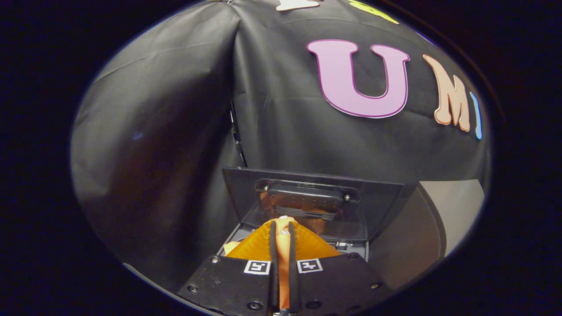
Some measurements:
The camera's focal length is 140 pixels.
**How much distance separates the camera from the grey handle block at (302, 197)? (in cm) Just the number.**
23.2

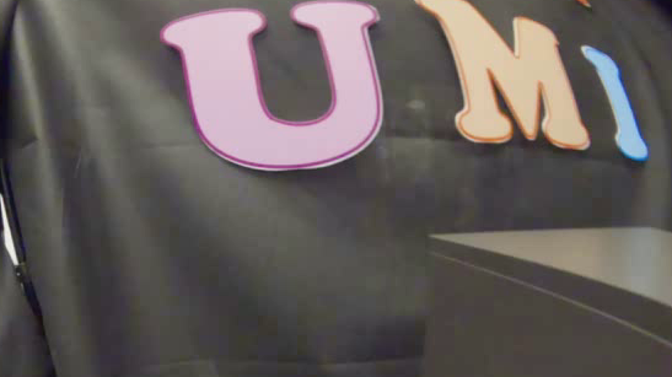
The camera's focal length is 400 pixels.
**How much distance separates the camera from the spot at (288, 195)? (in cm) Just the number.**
33.1

